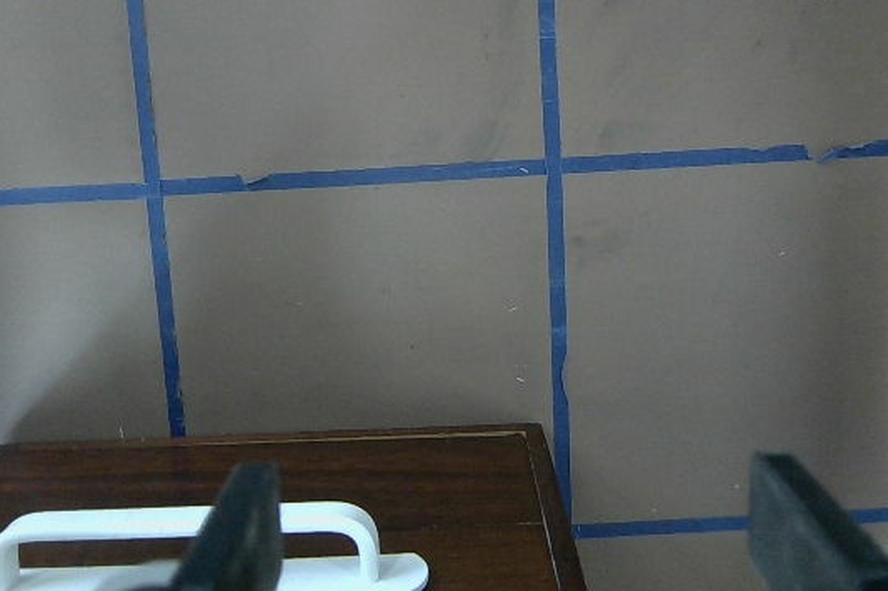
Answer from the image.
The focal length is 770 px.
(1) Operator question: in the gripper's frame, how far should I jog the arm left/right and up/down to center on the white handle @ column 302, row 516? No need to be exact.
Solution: 0.07 meters to the left and 0.09 meters down
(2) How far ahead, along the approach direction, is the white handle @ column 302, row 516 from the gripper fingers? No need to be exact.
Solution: 0.15 meters
